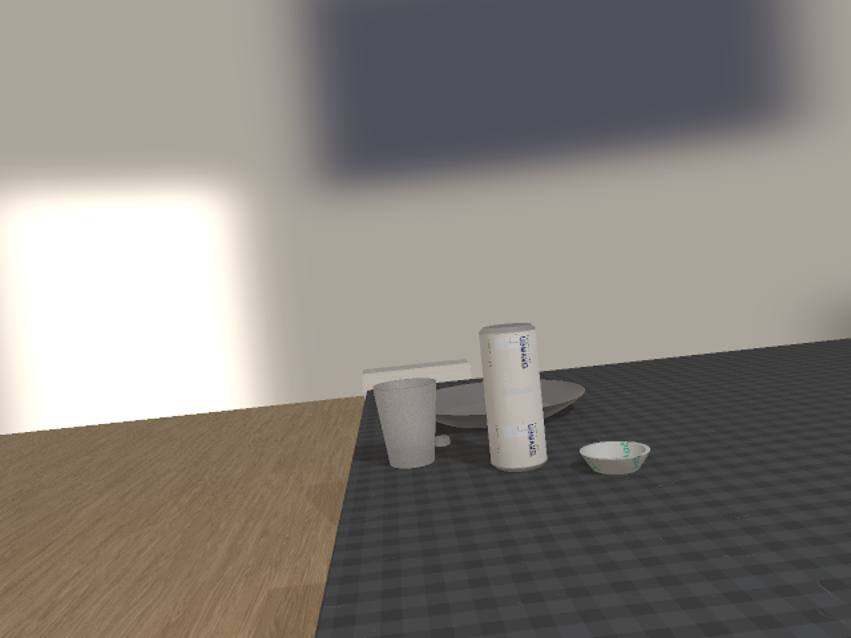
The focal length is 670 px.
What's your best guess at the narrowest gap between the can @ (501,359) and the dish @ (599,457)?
3.3 cm

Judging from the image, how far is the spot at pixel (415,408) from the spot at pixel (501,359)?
10.5 cm

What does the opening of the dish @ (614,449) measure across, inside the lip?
5.4 cm

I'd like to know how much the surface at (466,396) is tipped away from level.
30 degrees

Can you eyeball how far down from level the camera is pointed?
3 degrees

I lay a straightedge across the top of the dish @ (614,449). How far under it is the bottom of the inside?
1.3 cm

